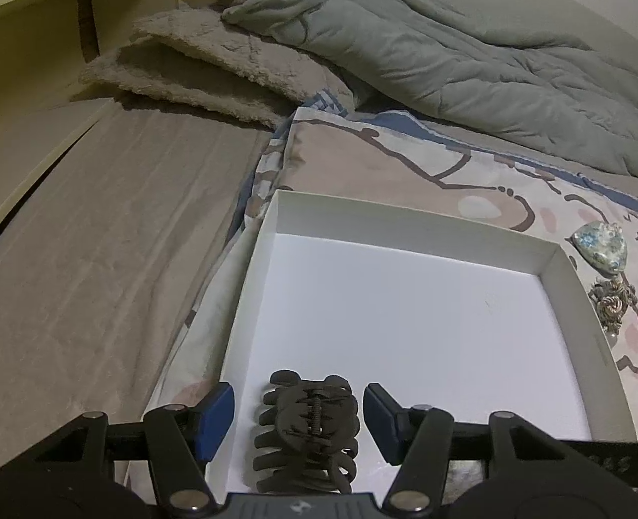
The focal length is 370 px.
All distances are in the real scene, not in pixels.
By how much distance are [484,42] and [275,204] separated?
85.0 cm

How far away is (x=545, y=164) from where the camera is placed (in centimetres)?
59.8

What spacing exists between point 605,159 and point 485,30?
1.493 feet

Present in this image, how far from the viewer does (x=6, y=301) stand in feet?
0.90

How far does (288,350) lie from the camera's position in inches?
10.65

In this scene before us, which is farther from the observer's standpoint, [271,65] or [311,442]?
[271,65]

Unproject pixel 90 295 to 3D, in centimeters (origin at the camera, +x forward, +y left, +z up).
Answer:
(29.7, 20.9, -2.8)

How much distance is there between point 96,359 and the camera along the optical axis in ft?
0.83

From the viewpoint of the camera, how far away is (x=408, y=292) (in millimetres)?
328

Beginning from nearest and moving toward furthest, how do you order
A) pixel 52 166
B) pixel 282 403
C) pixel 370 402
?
1. pixel 370 402
2. pixel 282 403
3. pixel 52 166

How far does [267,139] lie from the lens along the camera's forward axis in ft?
1.77

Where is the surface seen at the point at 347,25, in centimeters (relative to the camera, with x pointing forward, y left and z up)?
(53.9, -5.1, 39.5)

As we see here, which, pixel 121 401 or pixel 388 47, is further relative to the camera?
pixel 388 47

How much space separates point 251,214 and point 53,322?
8.56 inches

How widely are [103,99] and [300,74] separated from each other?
1.167 feet

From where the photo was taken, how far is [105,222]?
0.37 meters

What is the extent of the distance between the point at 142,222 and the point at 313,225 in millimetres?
188

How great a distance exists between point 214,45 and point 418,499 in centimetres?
61.2

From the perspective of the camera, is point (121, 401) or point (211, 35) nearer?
point (121, 401)

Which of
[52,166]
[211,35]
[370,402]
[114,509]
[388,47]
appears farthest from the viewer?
[388,47]

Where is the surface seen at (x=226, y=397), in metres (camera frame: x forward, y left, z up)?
(0.117, 0.031, -0.046)

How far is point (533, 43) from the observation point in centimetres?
81.8

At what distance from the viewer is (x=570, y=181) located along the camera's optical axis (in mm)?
555
